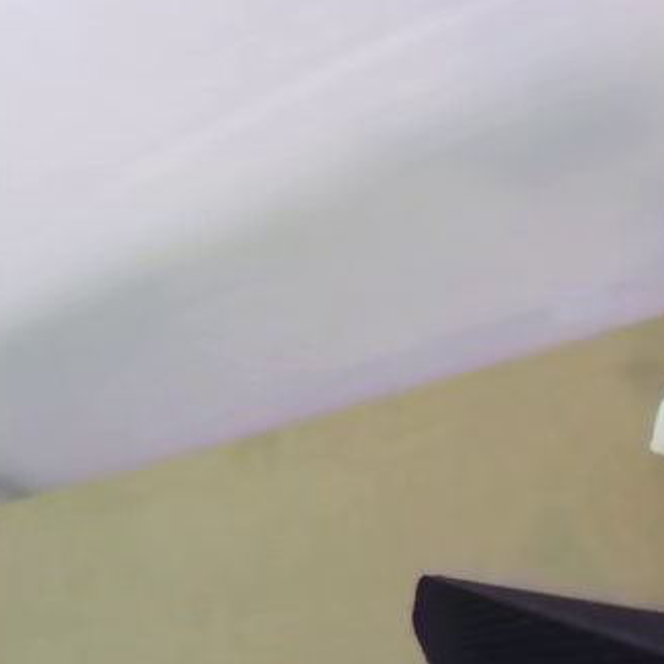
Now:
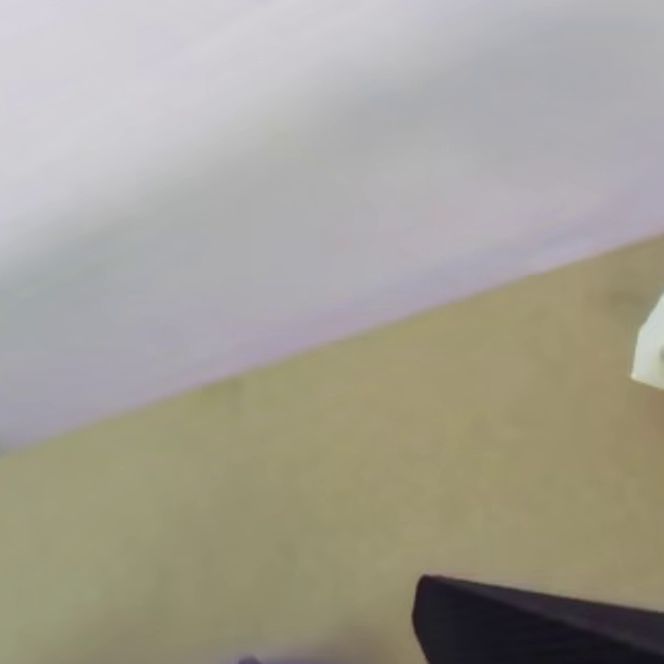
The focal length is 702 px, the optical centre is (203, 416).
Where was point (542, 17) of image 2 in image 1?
[579, 95]
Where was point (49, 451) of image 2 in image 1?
[83, 492]
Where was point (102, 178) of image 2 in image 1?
[150, 232]
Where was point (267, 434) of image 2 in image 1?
[299, 488]
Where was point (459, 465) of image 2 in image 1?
[483, 525]
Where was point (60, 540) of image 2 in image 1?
[90, 580]
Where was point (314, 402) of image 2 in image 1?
[346, 459]
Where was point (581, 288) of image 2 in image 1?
[605, 358]
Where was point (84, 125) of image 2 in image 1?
[136, 181]
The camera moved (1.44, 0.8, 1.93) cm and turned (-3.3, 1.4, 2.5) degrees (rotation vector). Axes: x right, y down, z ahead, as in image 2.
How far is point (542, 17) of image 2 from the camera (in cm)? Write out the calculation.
Match in image 1: (579, 95)
Lens distortion: too large to triangulate
Depth by eye ≈ 34.9 cm
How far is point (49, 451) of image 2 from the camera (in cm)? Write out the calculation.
Match in image 1: (83, 492)
Lens distortion: small
Without the rotation = (83, 492) rotated by (3.3, -1.4, -2.5) degrees = (68, 457)
Disparity in x = 68 - 49 = 19 px
Pixels from centre = 68 - 203 = -135 px
Depth = (focal length × move right - pixels from centre × move ahead) / disparity = (702 × 1.44 - (-135) × 1.93) / 19 = (1010.88 - (-260.55)) / 19 = 1271.43 / 19 = 66.9 cm
